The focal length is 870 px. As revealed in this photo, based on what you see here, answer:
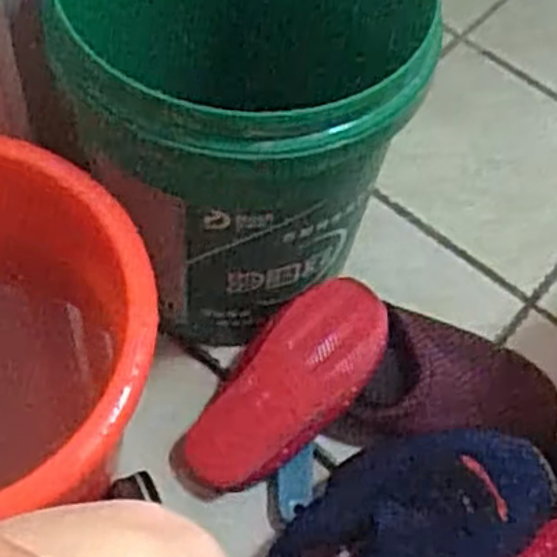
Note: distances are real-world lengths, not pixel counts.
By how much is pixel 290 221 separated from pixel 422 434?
9.75 inches

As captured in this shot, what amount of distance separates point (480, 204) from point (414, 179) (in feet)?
0.282

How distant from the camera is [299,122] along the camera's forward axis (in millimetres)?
612

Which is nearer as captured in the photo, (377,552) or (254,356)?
(377,552)

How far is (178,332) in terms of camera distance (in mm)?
896

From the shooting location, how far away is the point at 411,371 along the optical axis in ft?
2.770

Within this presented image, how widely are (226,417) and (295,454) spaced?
0.077 metres

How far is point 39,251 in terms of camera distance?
0.733 metres

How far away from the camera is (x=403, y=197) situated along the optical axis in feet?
3.453

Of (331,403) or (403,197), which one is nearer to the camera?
(331,403)

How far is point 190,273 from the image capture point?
79.2 cm

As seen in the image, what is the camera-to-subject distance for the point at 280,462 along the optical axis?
0.854 meters

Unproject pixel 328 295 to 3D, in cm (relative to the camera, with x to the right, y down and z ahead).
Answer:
(4.9, 1.7, 84.3)

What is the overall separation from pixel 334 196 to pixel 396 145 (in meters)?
0.391

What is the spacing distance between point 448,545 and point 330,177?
33.4cm

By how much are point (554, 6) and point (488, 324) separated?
558mm

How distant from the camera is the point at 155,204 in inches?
27.87

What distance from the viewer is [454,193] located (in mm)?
1077

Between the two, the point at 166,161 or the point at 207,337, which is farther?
the point at 207,337

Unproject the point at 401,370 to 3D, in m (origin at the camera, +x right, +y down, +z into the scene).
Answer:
(0.119, 0.088, 0.841)

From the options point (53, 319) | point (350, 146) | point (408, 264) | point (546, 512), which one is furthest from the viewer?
point (408, 264)

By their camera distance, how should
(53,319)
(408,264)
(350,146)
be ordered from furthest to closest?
(408,264)
(53,319)
(350,146)

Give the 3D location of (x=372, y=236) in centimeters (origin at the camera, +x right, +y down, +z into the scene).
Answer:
(11.2, -5.0, 102.9)
